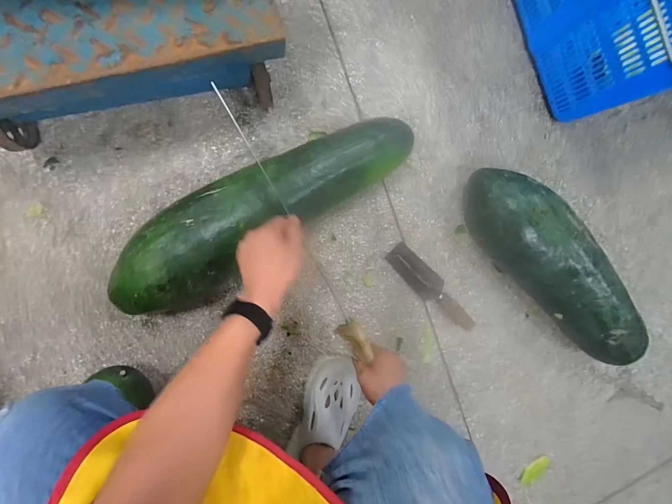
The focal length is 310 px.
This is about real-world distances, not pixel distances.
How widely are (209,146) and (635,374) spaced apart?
116.8cm

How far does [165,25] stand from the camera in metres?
0.423

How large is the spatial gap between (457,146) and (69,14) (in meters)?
0.685

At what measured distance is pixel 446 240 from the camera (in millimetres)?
708

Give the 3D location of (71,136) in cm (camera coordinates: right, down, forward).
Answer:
(-47.8, -20.8, 55.9)

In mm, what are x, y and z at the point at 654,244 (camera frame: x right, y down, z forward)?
(782, -19, 760)

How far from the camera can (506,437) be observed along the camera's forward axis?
0.756 m

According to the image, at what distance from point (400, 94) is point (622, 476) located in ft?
3.651

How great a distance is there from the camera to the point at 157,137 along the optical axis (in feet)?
1.923

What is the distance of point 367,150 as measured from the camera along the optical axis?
55.2 cm

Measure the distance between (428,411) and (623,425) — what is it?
0.545 metres

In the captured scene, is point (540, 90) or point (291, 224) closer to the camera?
point (291, 224)

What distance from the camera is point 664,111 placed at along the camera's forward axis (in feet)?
2.523

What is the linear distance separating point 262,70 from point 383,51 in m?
0.283

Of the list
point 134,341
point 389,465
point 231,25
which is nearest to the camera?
point 389,465

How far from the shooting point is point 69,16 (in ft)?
1.291

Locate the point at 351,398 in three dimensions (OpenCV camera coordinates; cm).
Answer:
(3.2, 29.5, 62.3)

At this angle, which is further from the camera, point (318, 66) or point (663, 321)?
point (663, 321)

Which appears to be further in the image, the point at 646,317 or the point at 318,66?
the point at 646,317

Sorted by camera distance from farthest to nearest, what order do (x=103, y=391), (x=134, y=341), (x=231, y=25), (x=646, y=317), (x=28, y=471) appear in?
1. (x=646, y=317)
2. (x=134, y=341)
3. (x=231, y=25)
4. (x=103, y=391)
5. (x=28, y=471)

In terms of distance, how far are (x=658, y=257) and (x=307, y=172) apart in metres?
0.889

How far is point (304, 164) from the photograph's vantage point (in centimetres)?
52.3

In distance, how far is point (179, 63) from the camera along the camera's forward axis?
44.3 centimetres
